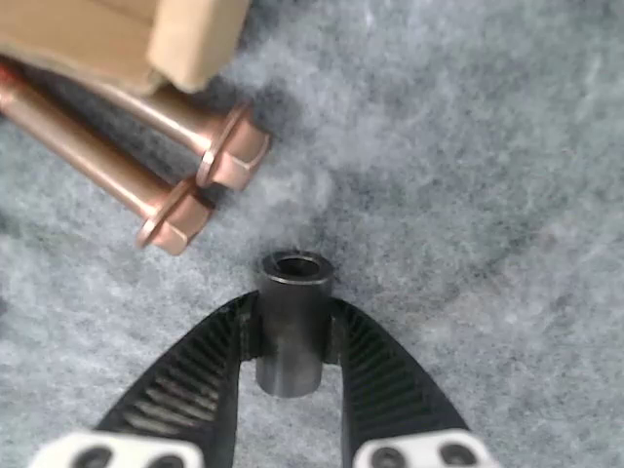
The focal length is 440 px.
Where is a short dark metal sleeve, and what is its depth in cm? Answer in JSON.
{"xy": [295, 278], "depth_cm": 10.2}
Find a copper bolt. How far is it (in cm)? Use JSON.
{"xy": [174, 214], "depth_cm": 9.5}
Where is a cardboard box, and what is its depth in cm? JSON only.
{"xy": [133, 44], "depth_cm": 6.6}
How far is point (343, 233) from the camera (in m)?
0.114
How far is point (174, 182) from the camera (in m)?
0.107
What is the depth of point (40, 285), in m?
0.119
